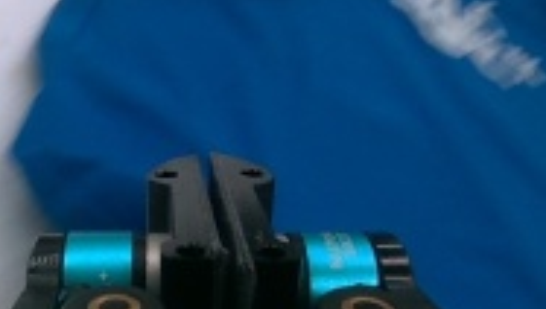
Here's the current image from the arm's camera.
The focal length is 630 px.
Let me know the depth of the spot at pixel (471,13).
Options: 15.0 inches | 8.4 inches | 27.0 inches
15.0 inches
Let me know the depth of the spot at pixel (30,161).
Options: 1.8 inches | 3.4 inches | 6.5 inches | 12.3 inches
6.5 inches
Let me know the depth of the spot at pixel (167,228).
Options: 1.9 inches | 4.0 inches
4.0 inches
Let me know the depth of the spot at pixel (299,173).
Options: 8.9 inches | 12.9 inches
8.9 inches
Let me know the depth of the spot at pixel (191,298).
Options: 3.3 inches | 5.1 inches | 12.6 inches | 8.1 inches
3.3 inches
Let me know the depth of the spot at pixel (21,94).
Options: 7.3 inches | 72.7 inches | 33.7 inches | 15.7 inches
7.3 inches
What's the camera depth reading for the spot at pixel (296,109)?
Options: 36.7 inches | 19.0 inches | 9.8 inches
9.8 inches
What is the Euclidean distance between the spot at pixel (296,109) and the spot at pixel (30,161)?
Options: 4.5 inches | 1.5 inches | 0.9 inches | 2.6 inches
4.5 inches
